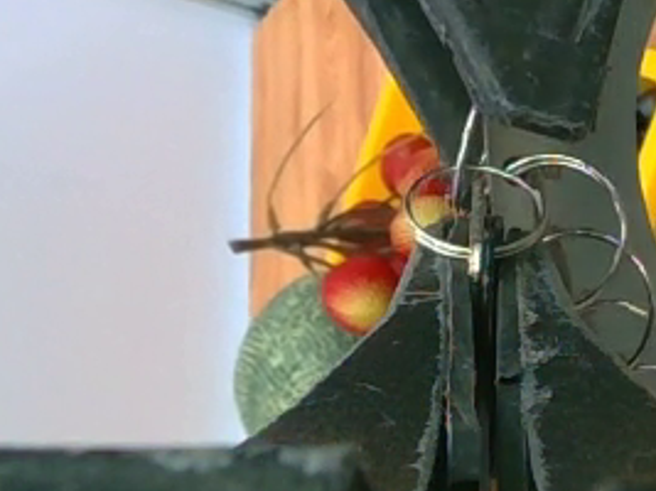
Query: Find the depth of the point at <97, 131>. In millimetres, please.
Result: 927 millimetres
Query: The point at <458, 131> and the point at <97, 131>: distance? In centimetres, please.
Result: 81 centimetres
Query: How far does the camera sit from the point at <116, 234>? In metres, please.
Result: 0.90 metres
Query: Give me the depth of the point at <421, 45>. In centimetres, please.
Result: 16 centimetres
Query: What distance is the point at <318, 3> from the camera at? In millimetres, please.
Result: 898 millimetres
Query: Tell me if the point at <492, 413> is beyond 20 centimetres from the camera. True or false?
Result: false
